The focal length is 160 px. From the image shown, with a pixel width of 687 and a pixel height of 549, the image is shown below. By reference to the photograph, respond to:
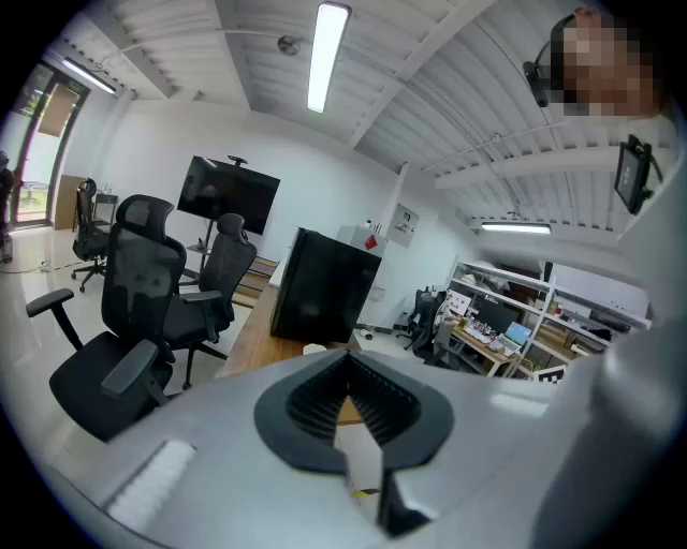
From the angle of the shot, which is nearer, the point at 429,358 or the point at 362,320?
the point at 429,358

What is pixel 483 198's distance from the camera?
218.1 cm

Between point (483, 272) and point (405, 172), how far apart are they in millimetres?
2763

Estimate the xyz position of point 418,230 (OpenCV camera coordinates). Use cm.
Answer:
(118.7, -72.0, 251.8)

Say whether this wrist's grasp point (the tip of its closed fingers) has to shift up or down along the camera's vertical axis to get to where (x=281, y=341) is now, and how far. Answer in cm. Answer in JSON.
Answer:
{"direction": "down", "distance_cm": 24.2}

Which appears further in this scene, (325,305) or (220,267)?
(220,267)

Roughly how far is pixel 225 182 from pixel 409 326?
332.5cm

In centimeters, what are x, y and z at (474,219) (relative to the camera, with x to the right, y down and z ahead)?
(289.2, -121.9, 299.6)

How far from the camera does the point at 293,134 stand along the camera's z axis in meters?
1.86

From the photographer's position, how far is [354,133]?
181.3cm

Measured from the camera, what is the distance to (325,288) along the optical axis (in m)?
0.66

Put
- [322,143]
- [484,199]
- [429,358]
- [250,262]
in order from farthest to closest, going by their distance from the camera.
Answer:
[484,199] → [322,143] → [429,358] → [250,262]

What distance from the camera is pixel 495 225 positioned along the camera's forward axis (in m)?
2.03

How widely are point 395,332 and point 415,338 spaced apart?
1.445 ft

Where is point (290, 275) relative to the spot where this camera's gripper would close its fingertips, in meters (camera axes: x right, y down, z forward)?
(-0.225, -0.046, 0.497)

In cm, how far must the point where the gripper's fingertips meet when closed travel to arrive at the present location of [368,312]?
259.4

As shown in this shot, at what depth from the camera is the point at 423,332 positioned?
5.632ft

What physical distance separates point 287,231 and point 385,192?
1.64 meters

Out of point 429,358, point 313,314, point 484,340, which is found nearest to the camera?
point 313,314

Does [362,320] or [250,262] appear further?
[362,320]

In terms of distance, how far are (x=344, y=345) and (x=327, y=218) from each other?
1.90m

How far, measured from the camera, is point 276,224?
2090 millimetres

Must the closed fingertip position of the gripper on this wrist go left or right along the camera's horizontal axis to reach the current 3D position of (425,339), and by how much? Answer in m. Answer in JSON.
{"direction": "right", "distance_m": 0.841}

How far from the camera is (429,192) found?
243.8cm

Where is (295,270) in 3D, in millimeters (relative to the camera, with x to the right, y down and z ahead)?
(-195, -9, 606)

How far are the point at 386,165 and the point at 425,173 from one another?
0.68 metres

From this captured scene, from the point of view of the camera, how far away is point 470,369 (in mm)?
1961
